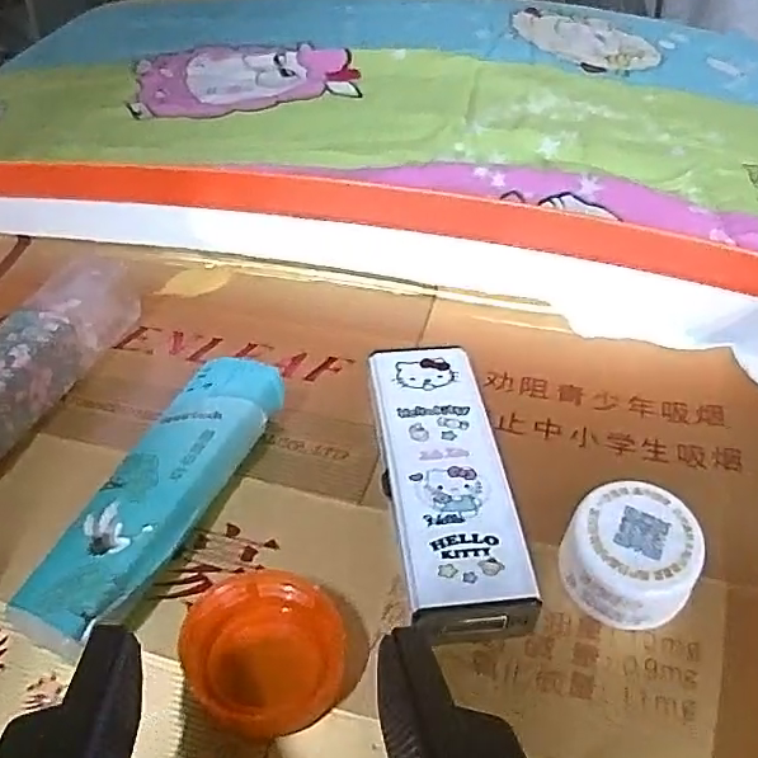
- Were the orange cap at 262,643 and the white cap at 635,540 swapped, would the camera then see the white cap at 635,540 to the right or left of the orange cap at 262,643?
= left
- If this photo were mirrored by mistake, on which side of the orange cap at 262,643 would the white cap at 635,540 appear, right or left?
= left
